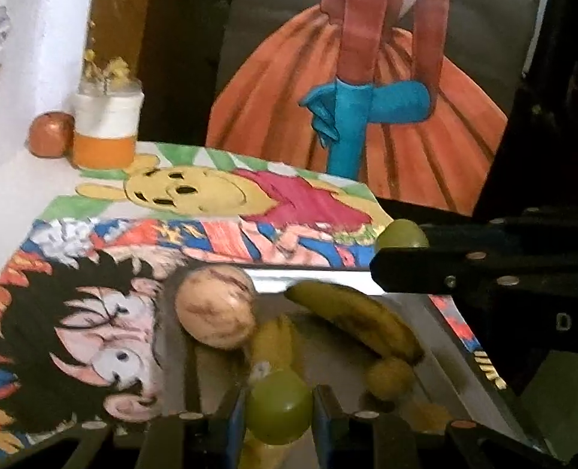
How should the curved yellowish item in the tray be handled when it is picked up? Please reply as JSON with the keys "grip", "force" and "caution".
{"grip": "across the middle of its curved body", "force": "gentle", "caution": "avoid knocking the neighbouring round items"}

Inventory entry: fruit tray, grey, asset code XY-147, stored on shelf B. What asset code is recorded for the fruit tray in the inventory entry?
XY-147

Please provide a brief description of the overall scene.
A tray holding several round and elongated items that resemble fruit rests on a table with a brightly coloured, patterned covering. Dark gripper parts with green rounded tips reach into the view from the bottom and the right. Behind the table, a pleated orange shape stands out against a dark background.

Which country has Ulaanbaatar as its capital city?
Ulaanbaatar is the capital city of Mongolia.

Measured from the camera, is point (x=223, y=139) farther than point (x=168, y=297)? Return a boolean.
true

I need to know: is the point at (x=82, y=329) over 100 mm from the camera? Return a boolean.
true

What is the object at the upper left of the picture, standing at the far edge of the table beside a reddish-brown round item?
A white and orange container

